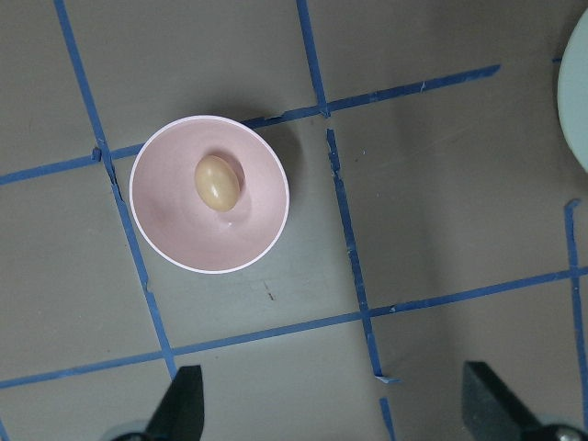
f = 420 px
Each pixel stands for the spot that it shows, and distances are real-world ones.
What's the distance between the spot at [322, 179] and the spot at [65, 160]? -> About 0.278m apart.
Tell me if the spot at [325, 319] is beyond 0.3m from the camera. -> Yes
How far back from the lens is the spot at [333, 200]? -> It's 0.463m away.
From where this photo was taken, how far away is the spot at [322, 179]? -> 0.458m from the camera.
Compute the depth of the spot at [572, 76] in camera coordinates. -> It's about 0.414m away.
